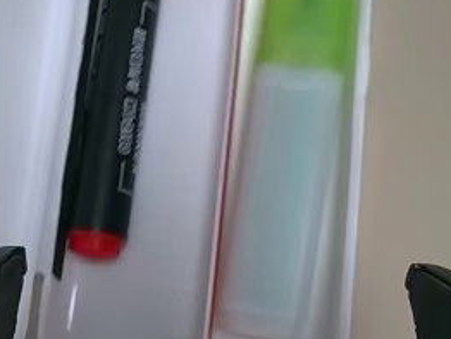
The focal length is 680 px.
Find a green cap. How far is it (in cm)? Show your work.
Pixel: (310, 19)
Edge pixels: (266, 4), (356, 15)
Span in the image = √((356 - 266)² + (15 - 4)²) = 91 px
Physical span ≈ 2.7 cm
Depth = focal length × physical span / span in the image = 680 × 2.7 / 91 = 20.2 cm
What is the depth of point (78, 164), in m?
0.202
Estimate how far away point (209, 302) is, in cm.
19.6
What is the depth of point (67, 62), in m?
0.209
